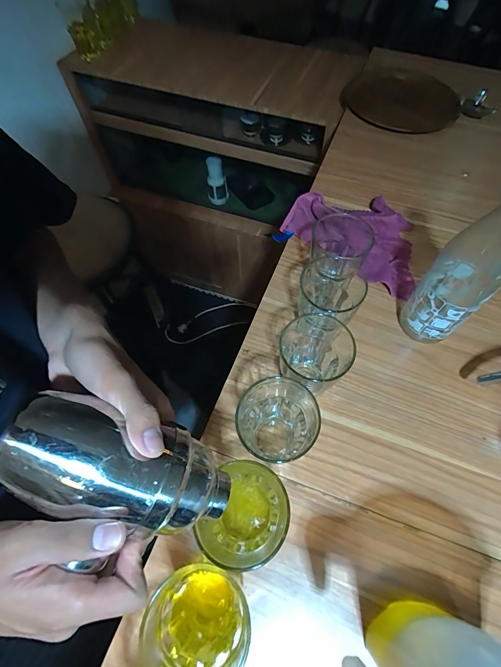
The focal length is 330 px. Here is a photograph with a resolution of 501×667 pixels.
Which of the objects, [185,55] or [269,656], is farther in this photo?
[185,55]

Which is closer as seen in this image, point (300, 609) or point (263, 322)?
point (300, 609)

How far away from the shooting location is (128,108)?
3.703ft

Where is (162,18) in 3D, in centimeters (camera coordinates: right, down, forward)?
(-32.8, -118.2, 124.1)

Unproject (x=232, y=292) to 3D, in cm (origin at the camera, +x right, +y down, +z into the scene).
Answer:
(-8.8, -21.4, 172.7)

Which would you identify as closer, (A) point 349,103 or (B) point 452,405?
(B) point 452,405

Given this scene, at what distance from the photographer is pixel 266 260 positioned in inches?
54.97

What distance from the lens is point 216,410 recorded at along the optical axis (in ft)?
1.554

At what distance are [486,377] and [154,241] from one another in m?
1.358

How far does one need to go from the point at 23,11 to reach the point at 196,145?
549mm

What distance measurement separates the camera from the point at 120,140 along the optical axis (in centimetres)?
153.9

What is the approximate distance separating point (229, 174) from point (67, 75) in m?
0.606

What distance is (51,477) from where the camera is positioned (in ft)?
0.701

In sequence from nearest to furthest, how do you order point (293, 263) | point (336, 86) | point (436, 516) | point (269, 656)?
point (269, 656)
point (436, 516)
point (293, 263)
point (336, 86)

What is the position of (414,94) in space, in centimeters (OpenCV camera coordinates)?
(45.0, -65.1, 86.1)

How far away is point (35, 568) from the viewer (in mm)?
204

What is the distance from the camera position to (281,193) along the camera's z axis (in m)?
1.336

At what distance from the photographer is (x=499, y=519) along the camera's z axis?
0.396m

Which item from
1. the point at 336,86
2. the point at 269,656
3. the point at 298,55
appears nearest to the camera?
the point at 269,656

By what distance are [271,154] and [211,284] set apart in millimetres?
818

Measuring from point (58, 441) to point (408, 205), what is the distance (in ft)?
2.392

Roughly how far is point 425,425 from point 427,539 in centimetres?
14.1

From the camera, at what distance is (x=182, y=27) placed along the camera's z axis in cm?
124.4
